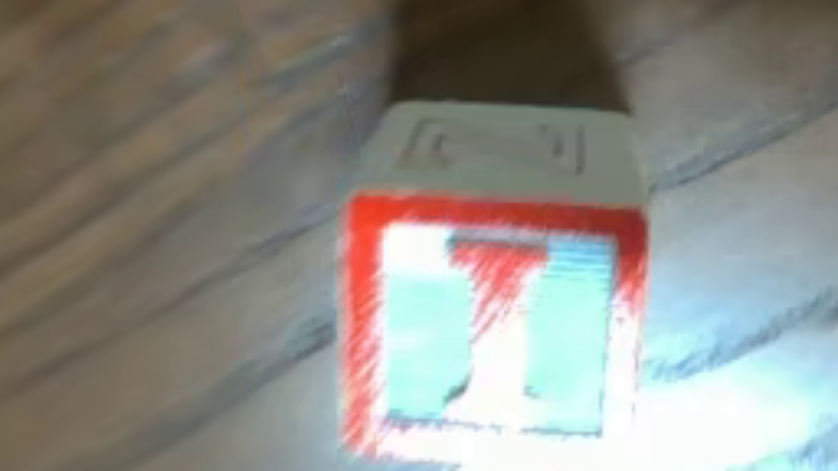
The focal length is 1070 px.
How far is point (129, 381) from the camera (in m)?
0.146
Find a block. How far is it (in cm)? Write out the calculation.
Pixel: (495, 204)
Opposite edges: (345, 282), (643, 282)
Size in pixels = 643 - 345 = 298 px
Actual size: about 2.9 cm
Depth = focal length * actual size / size in pixels = 1070 * 2.9 / 298 = 10.4 cm
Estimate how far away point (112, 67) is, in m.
0.133
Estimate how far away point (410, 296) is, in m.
0.103
